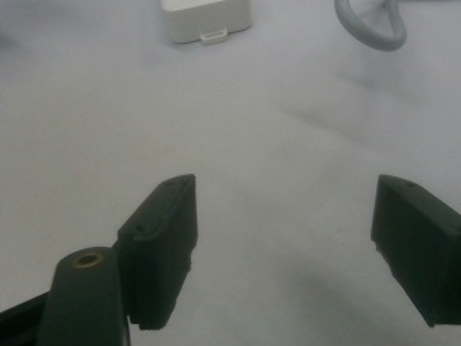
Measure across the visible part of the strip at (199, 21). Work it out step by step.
Real span ≈ 7.0 cm
Edge pixels: (164, 21), (251, 21)
Span in the image = 251 − 164 = 87 px
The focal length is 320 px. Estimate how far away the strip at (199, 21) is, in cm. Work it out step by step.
Depth = focal length × real span / span in the image = 320 × 7.0 / 87 = 25.7 cm
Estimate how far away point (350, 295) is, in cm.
13.1
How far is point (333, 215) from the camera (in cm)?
15.4
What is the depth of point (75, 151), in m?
0.196
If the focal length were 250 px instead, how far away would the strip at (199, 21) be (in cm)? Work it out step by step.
Depth = focal length × real span / span in the image = 250 × 7.0 / 87 = 20.1 cm
